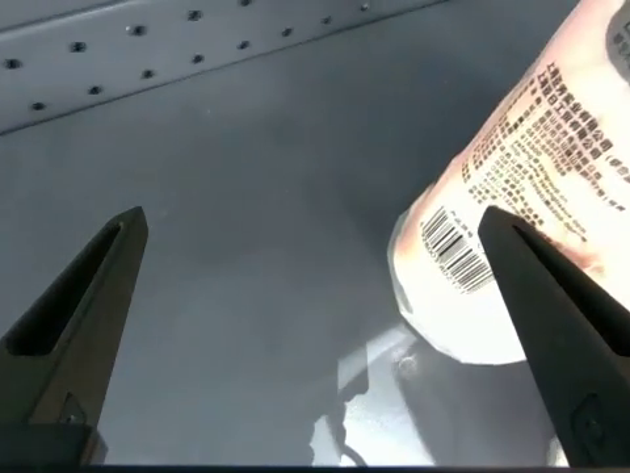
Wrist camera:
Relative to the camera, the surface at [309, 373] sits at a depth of 17.7 centimeters.
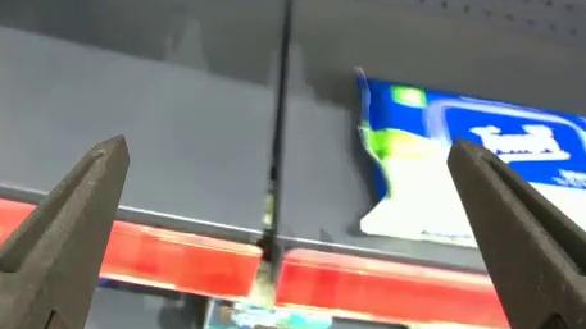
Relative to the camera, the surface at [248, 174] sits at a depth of 27.9 centimeters.
